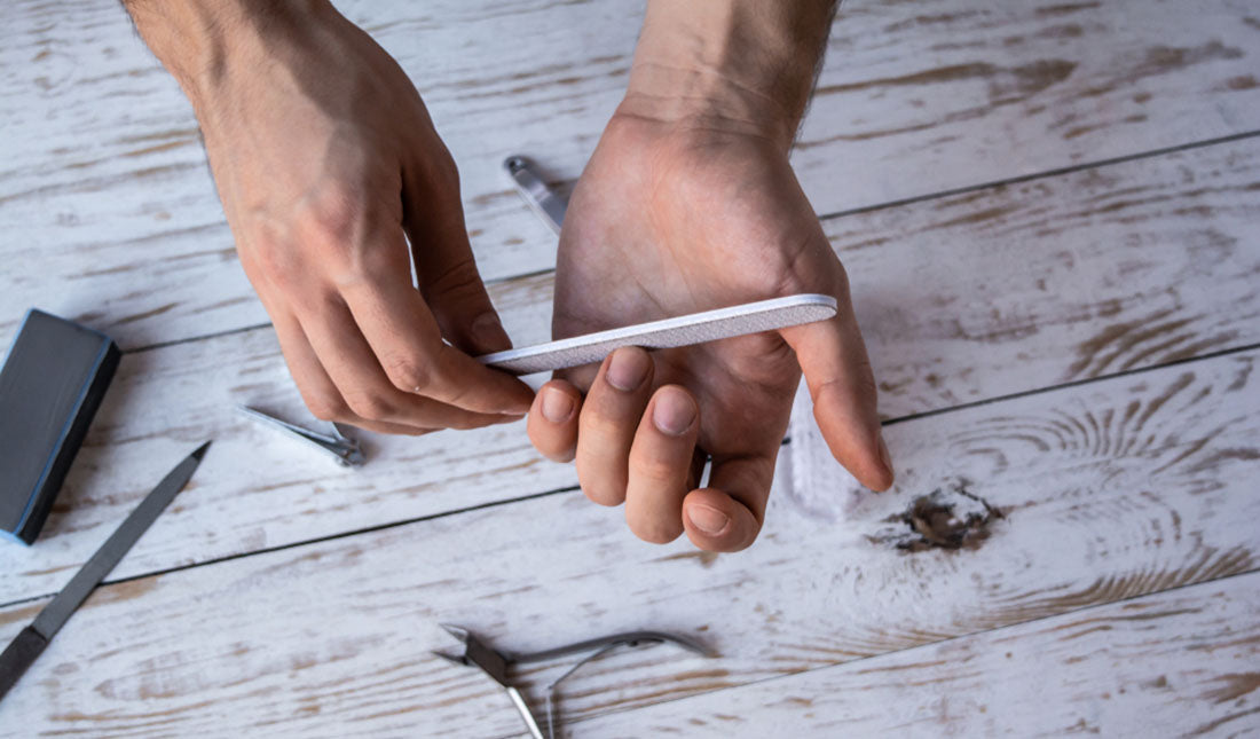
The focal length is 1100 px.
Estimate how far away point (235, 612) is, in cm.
49.5
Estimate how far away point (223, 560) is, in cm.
50.0
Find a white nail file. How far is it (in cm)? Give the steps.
Location: (664, 335)
Opposite edges: (478, 360), (833, 304)
Size in the image = sqrt((833 - 478)^2 + (360 - 304)^2) = 359 px
Physical size: about 12.5 cm
Depth = focal length * physical size / size in the image = 1100 * 12.5 / 359 = 38.3 cm
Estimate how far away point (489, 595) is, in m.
0.50
